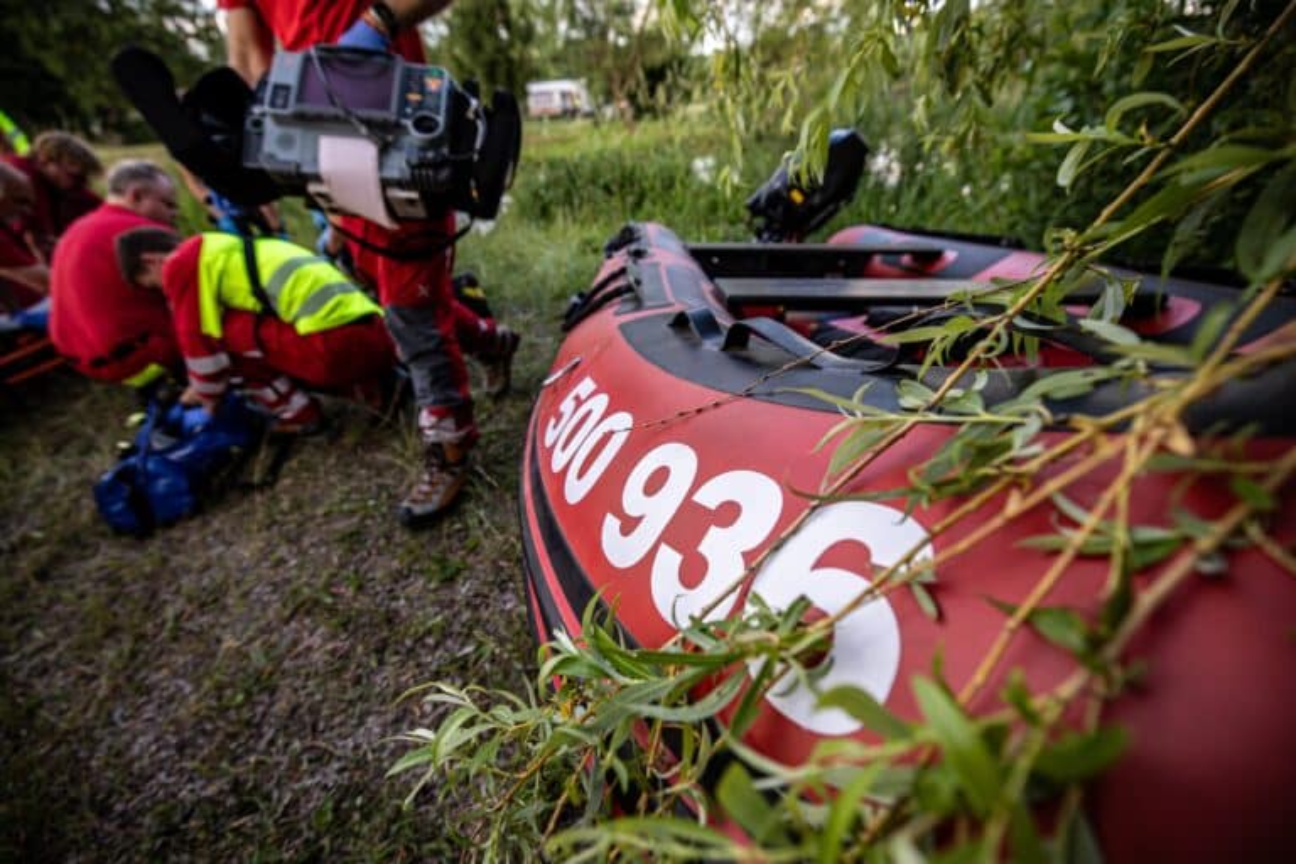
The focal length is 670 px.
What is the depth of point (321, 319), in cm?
169.2
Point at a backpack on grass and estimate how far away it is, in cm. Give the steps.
Position in the image: (176, 463)
Opposite edges: (103, 517), (248, 407)
Size in pixels = √((248 − 103)² + (517 − 407)²) = 182 px
Real size ≈ 45.3 cm
Distance = focal length × real size / size in pixels = 670 × 45.3 / 182 = 166.8 cm
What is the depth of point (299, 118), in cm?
112.8
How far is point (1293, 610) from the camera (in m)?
0.469
